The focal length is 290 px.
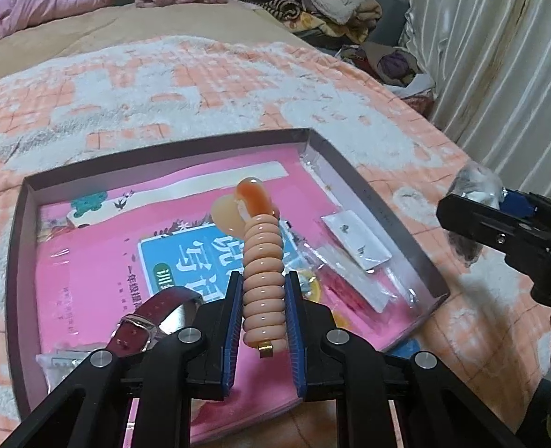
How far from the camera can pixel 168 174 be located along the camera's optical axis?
25.9 cm

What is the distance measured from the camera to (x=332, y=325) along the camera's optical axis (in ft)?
0.294

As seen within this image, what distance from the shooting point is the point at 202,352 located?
0.076 m

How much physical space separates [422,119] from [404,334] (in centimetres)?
48.7

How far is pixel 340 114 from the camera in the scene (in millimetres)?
438

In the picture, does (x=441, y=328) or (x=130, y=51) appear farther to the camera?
(x=130, y=51)

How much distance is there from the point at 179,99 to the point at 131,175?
0.189m

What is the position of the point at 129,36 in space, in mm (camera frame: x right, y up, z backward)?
(-381, 494, -572)

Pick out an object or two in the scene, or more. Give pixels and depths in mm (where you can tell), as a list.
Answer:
- box rest small clear packets (356, 242)
- shallow dark-walled box (17, 251): 147 mm
- pink book (85, 270): 182 mm
- peach-coloured coiled bracelet (261, 275)
- metal buckle (150, 324)
- orange-and-white checked blanket (169, 92): 382 mm

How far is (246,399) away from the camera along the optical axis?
0.514 feet

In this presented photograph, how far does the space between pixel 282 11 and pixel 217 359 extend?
159.6 centimetres

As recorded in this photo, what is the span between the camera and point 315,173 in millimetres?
316

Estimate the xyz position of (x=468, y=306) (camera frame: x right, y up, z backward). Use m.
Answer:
(0.201, -0.087, -0.242)

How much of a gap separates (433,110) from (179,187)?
1666 millimetres

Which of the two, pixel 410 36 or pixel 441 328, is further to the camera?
pixel 410 36

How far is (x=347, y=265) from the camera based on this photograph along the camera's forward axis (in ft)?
0.706

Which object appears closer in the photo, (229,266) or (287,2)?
(229,266)

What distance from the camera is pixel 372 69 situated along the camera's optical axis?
1269 millimetres
